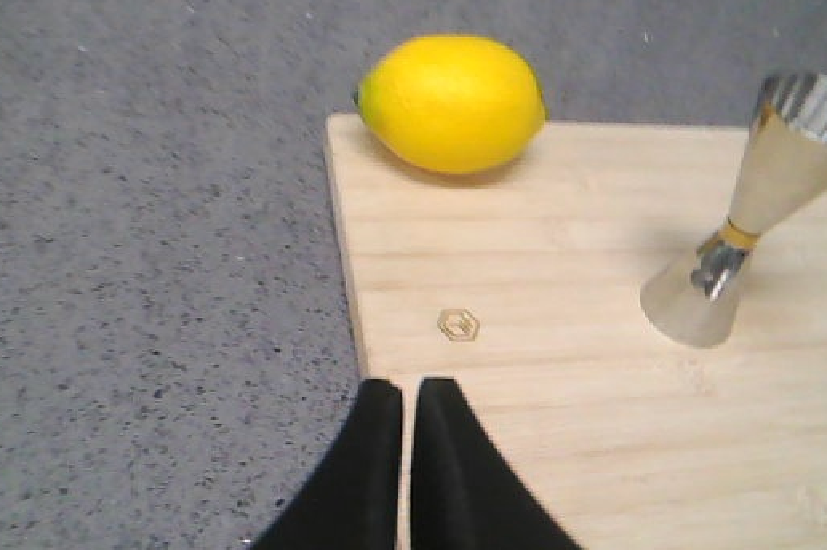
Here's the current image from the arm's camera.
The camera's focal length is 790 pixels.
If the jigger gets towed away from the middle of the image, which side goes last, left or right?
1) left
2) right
1

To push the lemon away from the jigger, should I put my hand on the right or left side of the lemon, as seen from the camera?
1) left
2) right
2

